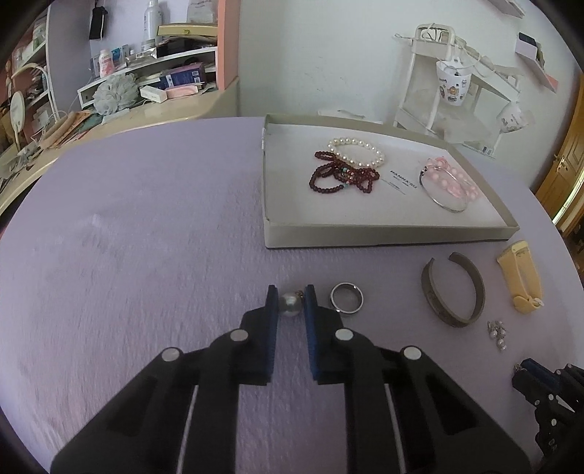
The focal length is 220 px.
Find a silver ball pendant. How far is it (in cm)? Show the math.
Location: (291, 302)
Endpoints: (290, 292), (290, 317)
Span in the image = 317 - 292 = 25 px
Actual span ≈ 1.4 cm
Distance from the camera = focal length * actual span / span in the image = 220 * 1.4 / 25 = 12.3 cm
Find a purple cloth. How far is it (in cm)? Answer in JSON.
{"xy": [134, 251], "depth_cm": 13.9}
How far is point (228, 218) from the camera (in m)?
0.167
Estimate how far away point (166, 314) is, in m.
0.115
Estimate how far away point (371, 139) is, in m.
0.271
